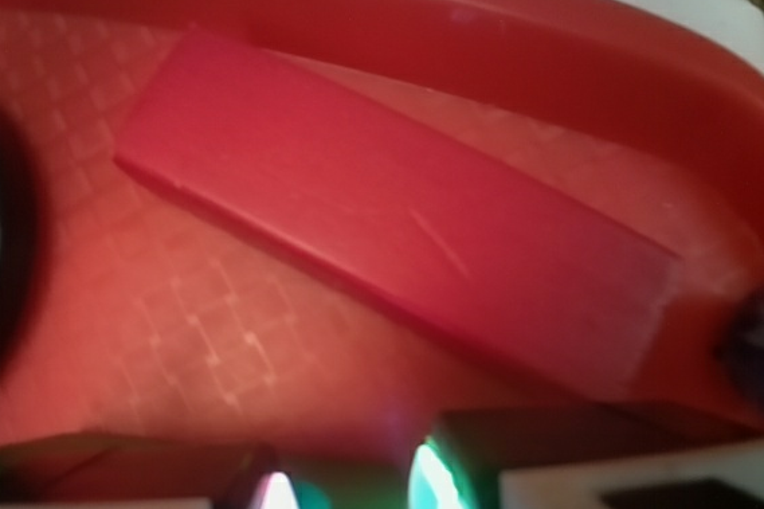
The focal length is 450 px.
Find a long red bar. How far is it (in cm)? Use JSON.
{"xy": [447, 237], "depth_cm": 6.8}
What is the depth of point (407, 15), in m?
0.07
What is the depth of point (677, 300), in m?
0.08
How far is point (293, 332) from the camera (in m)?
0.08
